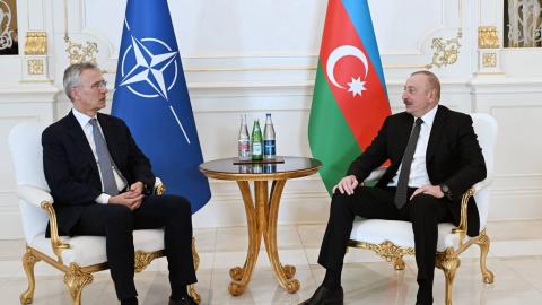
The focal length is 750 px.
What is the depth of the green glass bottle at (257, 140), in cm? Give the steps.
Edges: (255, 119), (257, 160)
True size ~ 23.0 cm
Size in the image = sqrt((257 - 255)**2 + (160 - 119)**2) = 41 px
Depth = focal length * true size / size in the image = 750 * 23.0 / 41 = 420.7 cm
